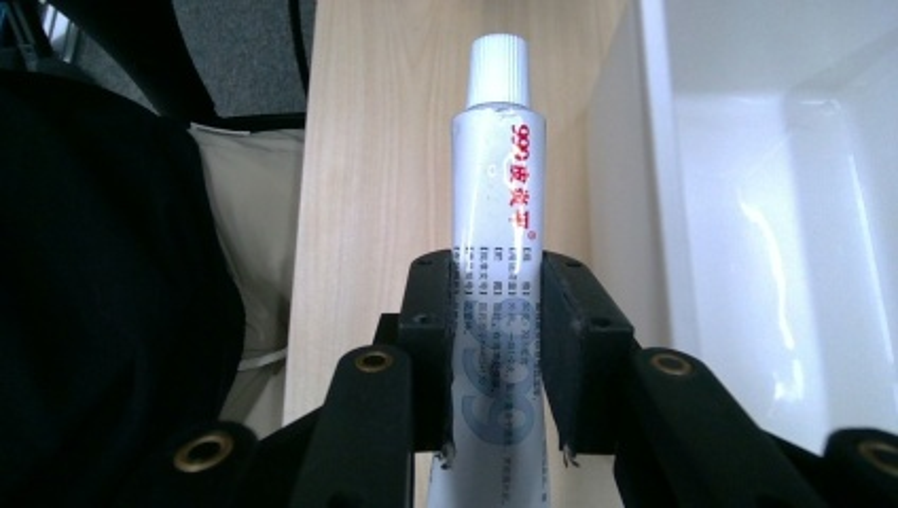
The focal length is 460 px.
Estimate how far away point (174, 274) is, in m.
0.304
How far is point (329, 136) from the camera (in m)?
0.293
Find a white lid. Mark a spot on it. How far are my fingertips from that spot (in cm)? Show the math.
Where the fingertips would meet: pixel (484, 280), depth ≈ 11.2 cm
White lid: pixel (496, 83), depth ≈ 11.1 cm
Ahead = object depth - fingertip depth = 11.1 - 11.2 = -0.1 cm
Right of the fingertips ≈ 0.3 cm
Down from the fingertips ≈ -4.8 cm
Straight-line distance = √(ahead² + right² + down²) = √((-0.1)² + 0.3² + (-4.8)²) = 4.8 cm
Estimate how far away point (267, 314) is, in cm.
36.8
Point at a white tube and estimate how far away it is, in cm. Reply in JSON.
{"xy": [494, 475], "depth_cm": 9.3}
